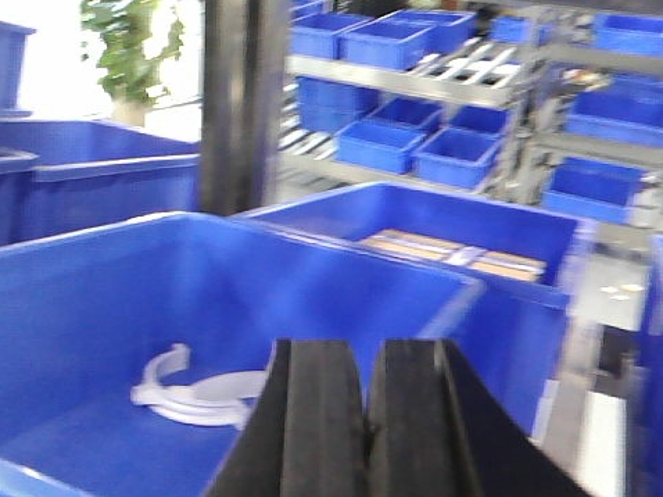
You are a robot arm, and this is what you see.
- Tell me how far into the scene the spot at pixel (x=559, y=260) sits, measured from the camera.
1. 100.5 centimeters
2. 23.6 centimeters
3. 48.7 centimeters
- 1
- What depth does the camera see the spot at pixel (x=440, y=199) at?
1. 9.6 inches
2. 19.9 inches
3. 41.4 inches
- 3
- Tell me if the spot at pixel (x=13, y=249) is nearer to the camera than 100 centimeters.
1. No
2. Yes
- 2
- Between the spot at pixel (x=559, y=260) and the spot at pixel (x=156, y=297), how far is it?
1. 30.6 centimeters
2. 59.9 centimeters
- 2
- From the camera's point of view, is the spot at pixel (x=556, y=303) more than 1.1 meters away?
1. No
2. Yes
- 1
